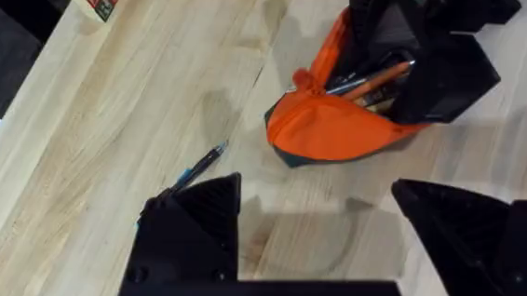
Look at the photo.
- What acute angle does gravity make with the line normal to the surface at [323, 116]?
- 66 degrees.
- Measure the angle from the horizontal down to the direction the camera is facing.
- 72 degrees.
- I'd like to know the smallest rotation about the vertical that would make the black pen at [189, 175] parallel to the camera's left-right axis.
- 40 degrees.
